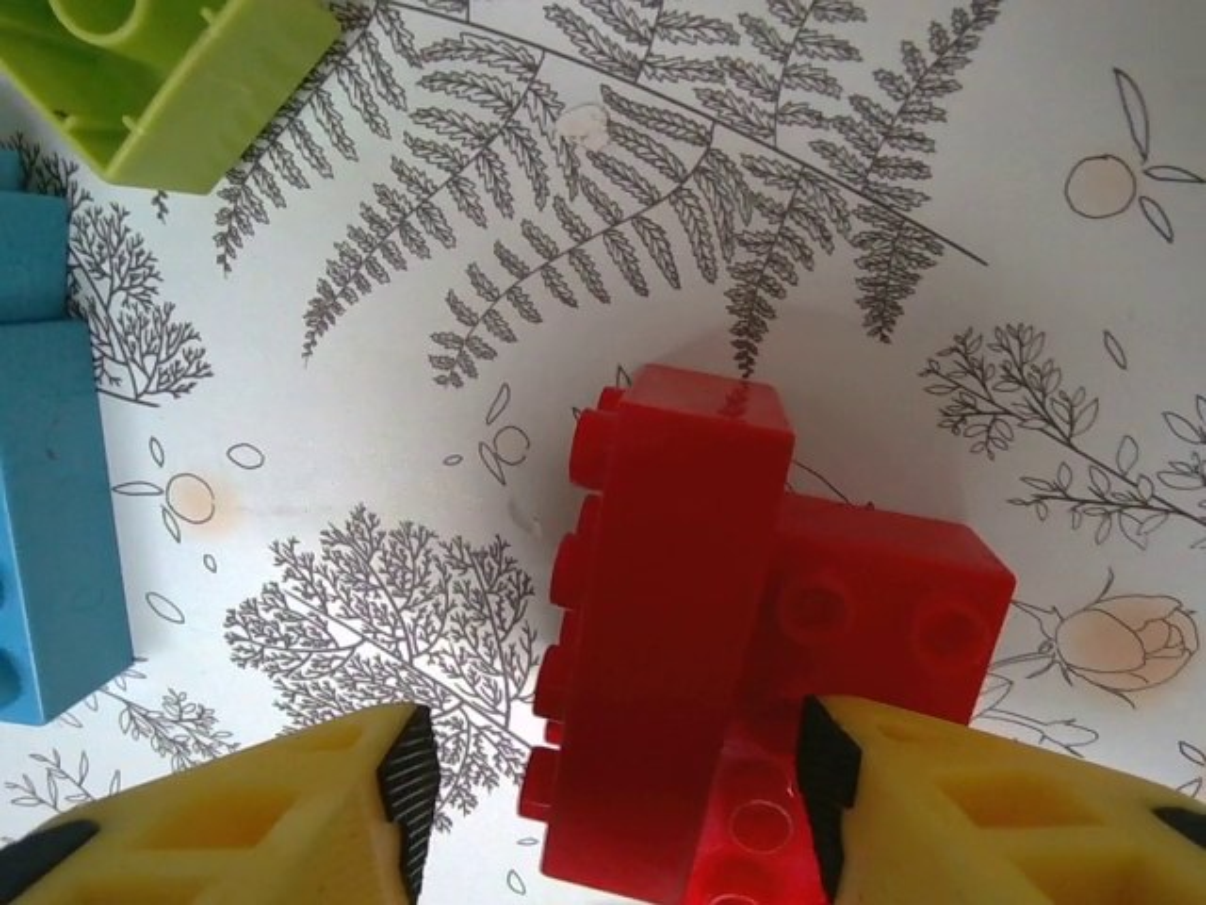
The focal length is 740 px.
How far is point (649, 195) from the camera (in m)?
0.102
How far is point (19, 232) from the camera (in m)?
0.107
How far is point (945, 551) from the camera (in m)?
0.093
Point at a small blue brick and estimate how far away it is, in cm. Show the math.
Position in the image: (65, 623)
Opposite edges: (66, 321), (66, 707)
Apparent size = 707 − 321 = 386 px
Actual size ≈ 6.3 cm
Distance from the camera = focal length × actual size ÷ apparent size = 740 × 6.3 ÷ 386 = 12.1 cm
